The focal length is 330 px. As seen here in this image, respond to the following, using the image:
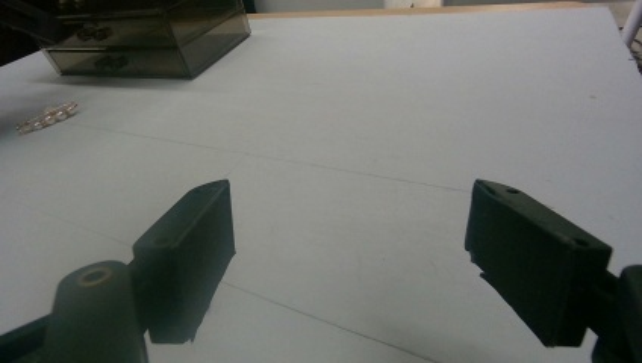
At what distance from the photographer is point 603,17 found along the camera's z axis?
318 mm

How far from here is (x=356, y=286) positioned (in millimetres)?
149

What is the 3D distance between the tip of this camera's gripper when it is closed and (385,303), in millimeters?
58

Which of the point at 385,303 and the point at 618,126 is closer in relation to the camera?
the point at 385,303

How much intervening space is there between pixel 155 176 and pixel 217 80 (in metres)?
0.151

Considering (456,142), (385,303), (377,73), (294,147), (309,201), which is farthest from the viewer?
(377,73)

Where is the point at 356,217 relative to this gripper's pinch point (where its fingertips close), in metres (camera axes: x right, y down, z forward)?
(0.011, 0.013, 0.067)

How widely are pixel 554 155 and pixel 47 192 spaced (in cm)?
34.2

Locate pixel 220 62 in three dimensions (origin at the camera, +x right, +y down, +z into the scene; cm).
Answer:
(-11.7, -13.8, 38.4)

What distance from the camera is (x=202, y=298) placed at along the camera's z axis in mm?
76

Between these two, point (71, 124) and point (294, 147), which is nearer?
point (294, 147)

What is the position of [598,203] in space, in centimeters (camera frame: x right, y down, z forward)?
(13.9, 1.1, 16.3)

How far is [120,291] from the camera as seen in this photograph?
58mm

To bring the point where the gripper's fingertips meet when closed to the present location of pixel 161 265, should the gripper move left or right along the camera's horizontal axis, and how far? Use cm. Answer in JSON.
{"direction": "left", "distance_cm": 4.0}

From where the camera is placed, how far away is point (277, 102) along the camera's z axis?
290mm

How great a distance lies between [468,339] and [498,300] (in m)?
0.023

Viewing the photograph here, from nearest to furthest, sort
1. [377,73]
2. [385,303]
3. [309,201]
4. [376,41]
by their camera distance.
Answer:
[385,303], [309,201], [377,73], [376,41]

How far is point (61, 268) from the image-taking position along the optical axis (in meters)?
0.183

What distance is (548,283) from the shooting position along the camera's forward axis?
0.229 feet

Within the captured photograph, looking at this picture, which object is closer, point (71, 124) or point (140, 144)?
point (140, 144)

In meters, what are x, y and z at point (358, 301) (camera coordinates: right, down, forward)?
(0.016, 0.053, 0.144)

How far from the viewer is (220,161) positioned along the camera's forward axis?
9.33 inches

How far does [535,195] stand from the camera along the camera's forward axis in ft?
0.563

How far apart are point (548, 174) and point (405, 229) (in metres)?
0.089

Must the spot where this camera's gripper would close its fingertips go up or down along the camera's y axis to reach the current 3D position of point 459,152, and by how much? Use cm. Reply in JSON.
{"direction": "up", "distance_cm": 2.5}

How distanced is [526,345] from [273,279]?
0.350ft

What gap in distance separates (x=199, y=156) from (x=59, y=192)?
10.3 cm
